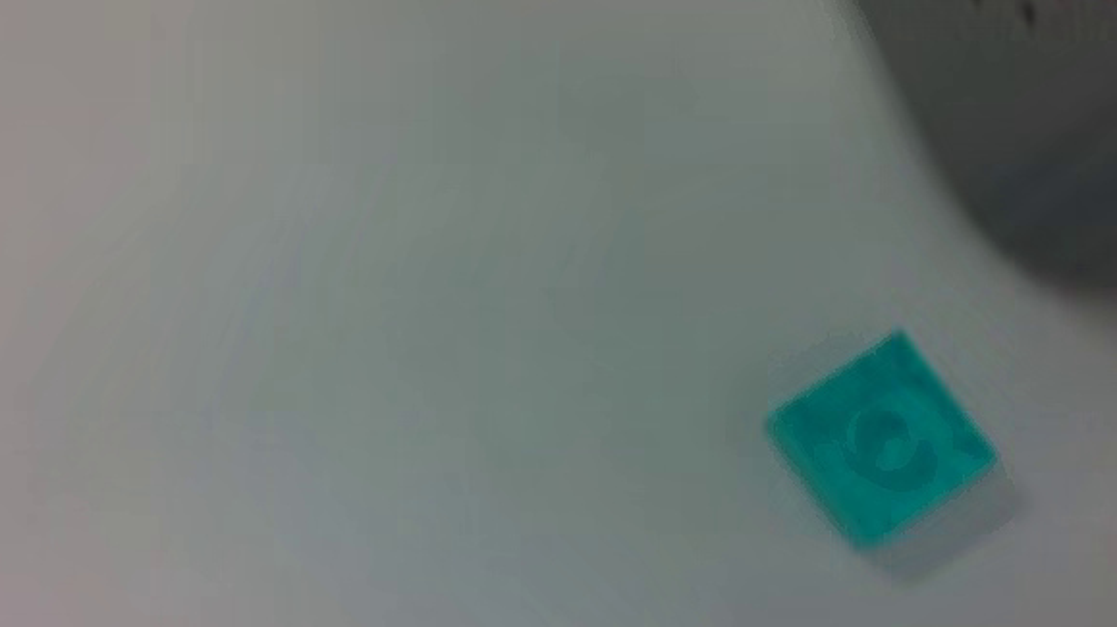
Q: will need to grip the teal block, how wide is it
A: Approximately 3.3 cm.
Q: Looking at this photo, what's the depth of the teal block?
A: Approximately 23.0 cm.
